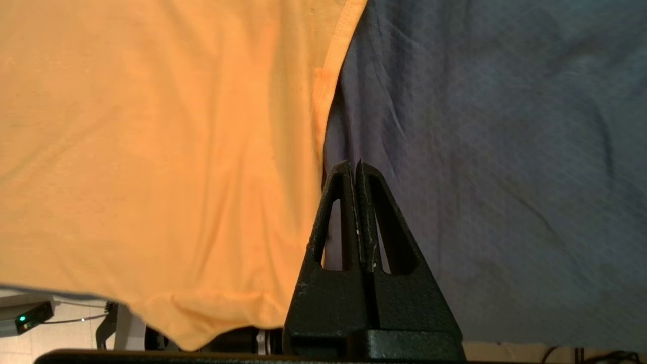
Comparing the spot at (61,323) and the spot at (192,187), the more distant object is the spot at (61,323).
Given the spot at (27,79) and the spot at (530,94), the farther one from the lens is the spot at (27,79).
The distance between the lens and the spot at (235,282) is 29 cm.
